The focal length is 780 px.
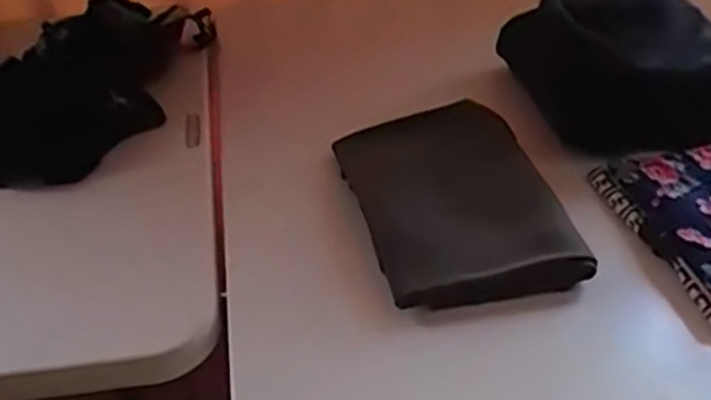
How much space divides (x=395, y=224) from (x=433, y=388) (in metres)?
0.227

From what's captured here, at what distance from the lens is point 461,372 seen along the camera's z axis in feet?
2.513

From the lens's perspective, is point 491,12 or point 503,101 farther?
point 491,12

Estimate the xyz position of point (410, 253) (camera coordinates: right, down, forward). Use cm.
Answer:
(6.2, 6.0, 89.0)

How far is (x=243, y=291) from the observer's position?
0.922 meters

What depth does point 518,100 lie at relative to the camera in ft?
3.731

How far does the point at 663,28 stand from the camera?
97.0 cm

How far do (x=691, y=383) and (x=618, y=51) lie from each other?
412 millimetres

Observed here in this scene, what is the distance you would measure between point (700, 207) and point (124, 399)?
942mm

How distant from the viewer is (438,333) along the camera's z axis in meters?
0.813

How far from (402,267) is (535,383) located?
0.639 ft

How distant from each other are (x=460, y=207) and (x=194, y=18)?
0.530 m

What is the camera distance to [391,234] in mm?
910

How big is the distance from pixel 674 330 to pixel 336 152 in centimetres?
44.2

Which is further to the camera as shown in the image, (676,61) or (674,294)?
(676,61)

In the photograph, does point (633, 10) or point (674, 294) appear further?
point (633, 10)

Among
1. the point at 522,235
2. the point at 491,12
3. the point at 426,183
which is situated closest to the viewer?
the point at 522,235

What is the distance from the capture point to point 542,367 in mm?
767

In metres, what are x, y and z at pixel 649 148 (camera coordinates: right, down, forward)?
(0.359, -0.063, 0.975)

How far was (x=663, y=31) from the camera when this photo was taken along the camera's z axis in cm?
96.5

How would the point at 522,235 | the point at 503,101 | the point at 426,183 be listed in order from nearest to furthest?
the point at 522,235, the point at 426,183, the point at 503,101

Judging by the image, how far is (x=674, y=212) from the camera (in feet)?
2.882

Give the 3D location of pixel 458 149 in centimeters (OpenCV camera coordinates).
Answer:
(12.6, -6.1, 96.3)
